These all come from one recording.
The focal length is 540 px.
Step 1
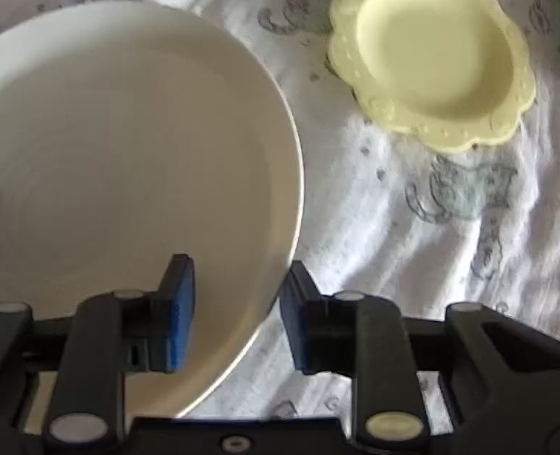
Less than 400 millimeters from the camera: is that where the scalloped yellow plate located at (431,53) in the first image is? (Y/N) Y
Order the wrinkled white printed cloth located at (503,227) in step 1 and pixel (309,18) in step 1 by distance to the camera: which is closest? the wrinkled white printed cloth located at (503,227) in step 1
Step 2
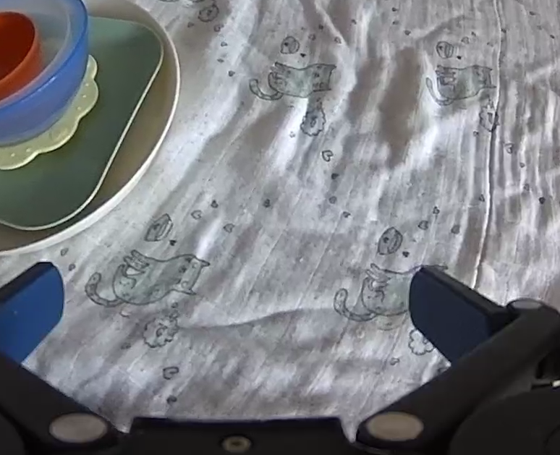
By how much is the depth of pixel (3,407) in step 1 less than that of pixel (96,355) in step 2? 153 millimeters
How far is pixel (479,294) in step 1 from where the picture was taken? about 195 millimeters
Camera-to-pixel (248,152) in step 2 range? about 269 millimeters
